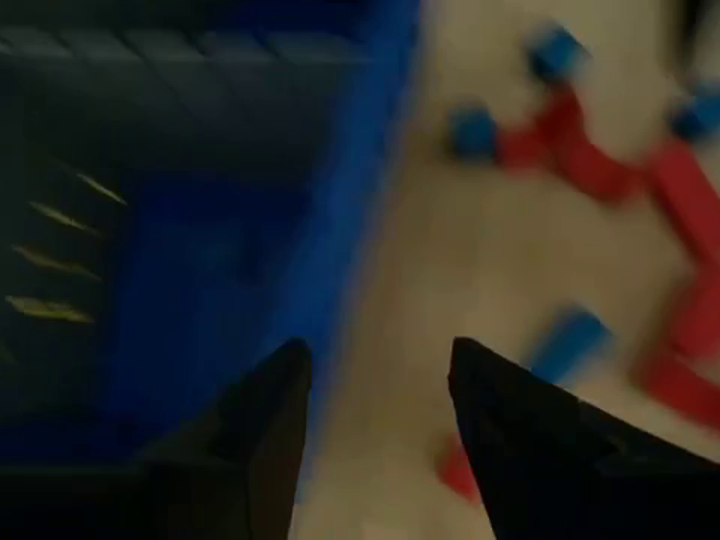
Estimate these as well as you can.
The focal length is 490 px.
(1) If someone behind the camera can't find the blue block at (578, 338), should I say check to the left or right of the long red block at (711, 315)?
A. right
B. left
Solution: B
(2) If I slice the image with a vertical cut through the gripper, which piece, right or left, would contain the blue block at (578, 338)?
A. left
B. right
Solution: B
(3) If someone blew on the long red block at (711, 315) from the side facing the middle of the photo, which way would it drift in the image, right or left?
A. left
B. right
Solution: B
